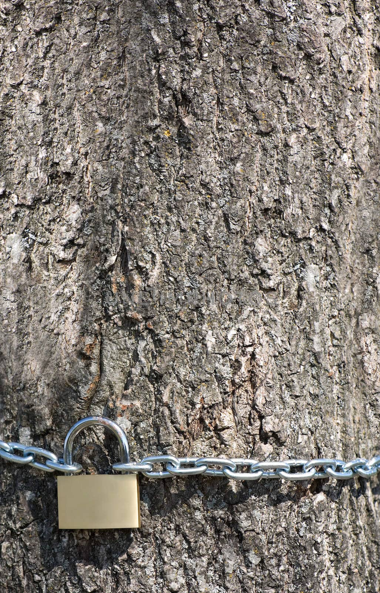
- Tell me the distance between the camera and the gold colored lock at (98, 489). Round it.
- It's 47 centimeters away.
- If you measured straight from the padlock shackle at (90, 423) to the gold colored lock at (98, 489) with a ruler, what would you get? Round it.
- approx 5 centimeters
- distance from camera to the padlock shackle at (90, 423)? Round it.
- Its depth is about 48 centimeters.
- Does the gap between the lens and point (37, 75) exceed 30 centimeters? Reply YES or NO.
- YES
